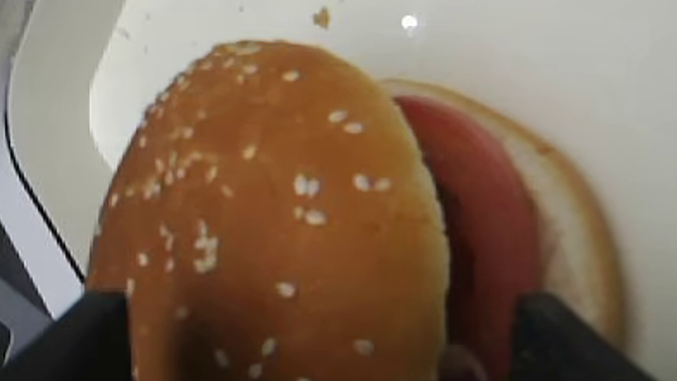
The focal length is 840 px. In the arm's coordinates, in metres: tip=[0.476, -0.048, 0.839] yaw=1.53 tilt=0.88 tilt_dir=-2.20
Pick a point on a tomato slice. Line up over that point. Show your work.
Tomato slice: at (474, 206)
Going straight down, the gripper lands at: (322, 358)
Gap right in the image ~ -0.002 m
Gap up in the image ~ 0.021 m
Image right, in the arm's axes = (cos(yaw), sin(yaw)) = (cos(1.53), sin(1.53)) = (0.041, 0.999)
Image up, in the arm's axes = (-sin(yaw), cos(yaw)) = (-0.999, 0.041)
Move = gap right * image right + gap up * image up = -0.002 * (0.041, 0.999) + 0.021 * (-0.999, 0.041) = (-0.021, -0.001) m
New position = tip + move = (0.476, -0.048) + (-0.021, -0.001) = (0.455, -0.049) m
Length of the move = sqrt((-0.021)**2 + (-0.001)**2) = 0.021 m
Lined up before the move (within 0.02 m)? 0.021 >= 0.02, so no
